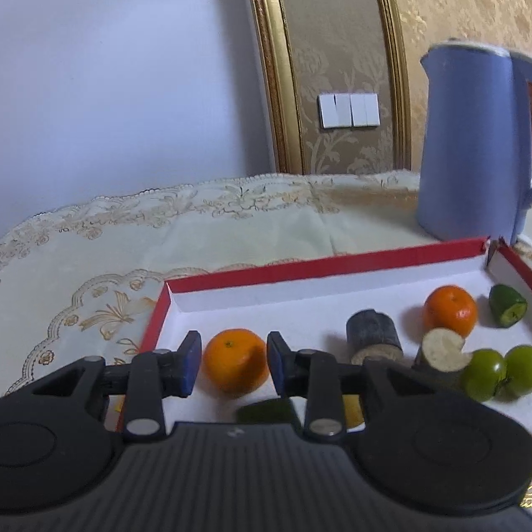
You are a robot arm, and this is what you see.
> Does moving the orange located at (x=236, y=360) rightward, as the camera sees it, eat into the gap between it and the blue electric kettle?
Yes.
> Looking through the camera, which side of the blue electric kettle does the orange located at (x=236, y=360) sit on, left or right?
Left.
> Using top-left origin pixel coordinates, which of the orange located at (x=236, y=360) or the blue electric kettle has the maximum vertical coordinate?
The orange.
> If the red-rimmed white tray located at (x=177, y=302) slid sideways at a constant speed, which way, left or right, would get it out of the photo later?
Right.
